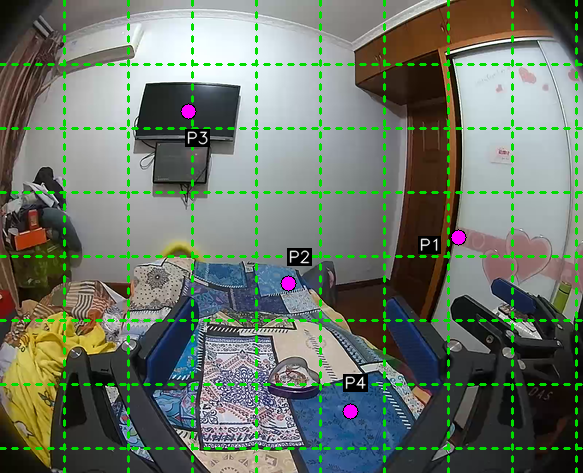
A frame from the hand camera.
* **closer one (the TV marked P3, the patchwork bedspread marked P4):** The patchwork bedspread.
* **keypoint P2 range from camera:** 98.6 cm.
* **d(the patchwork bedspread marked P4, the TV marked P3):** 172.9 cm.
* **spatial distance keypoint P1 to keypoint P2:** 98.2 cm.
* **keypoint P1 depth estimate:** 100.9 cm.
